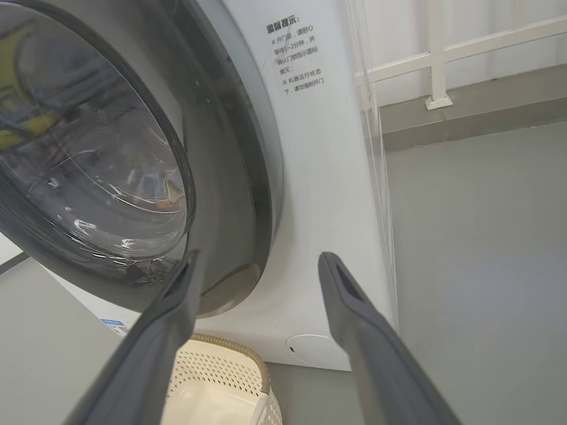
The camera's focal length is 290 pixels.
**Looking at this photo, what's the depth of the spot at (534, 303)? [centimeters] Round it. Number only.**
47

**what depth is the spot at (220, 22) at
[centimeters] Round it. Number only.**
17

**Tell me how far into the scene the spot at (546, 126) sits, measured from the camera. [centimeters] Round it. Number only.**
80

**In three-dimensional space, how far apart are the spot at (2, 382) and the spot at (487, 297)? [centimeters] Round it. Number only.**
113

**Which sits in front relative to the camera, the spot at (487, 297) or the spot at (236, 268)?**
spot at (236, 268)

